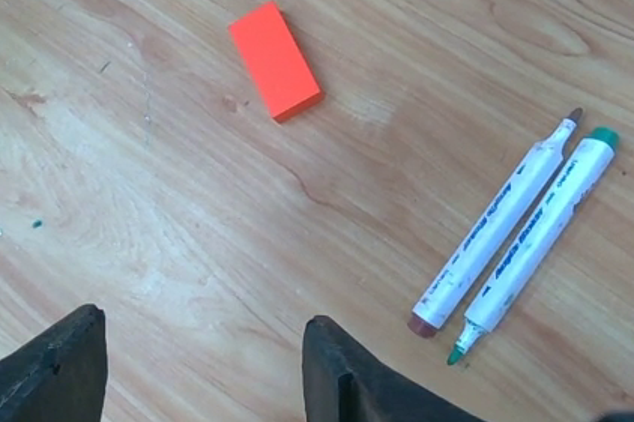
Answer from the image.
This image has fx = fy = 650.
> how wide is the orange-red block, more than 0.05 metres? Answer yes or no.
no
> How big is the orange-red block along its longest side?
I'd put the orange-red block at 0.05 metres.
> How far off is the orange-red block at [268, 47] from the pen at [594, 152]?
It comes to 0.14 metres.
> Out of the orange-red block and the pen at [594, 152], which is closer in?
The pen is nearer.
